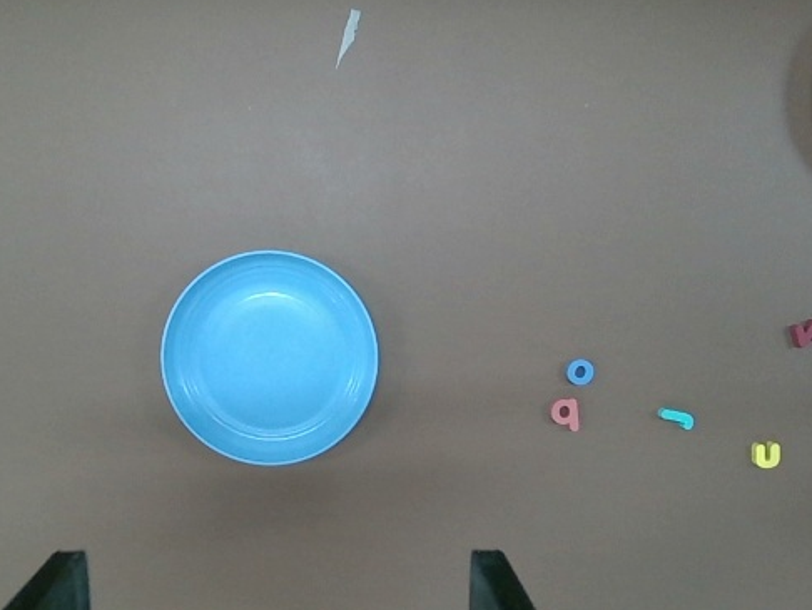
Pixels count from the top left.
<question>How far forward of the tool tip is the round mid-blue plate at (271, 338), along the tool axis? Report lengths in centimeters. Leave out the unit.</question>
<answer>44.7</answer>
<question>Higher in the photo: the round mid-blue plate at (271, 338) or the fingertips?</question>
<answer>the round mid-blue plate at (271, 338)</answer>
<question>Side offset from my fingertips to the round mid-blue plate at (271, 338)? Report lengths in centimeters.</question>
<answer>3.8 left</answer>
